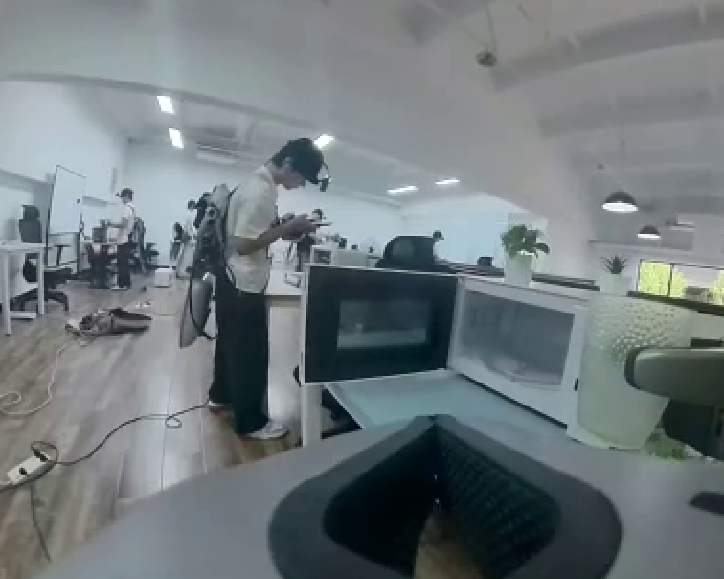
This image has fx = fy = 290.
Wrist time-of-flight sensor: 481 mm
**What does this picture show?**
A wide-angle view of a bright office with a wooden floor, where a person in a cap and backpack looks down at something in their hands near a white microwave, a bumpy translucent vessel and some potted plants, with other people in the background.

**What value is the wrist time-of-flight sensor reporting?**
481 mm

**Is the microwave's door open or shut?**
The microwave's door is open.

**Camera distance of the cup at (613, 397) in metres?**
~0.14 m

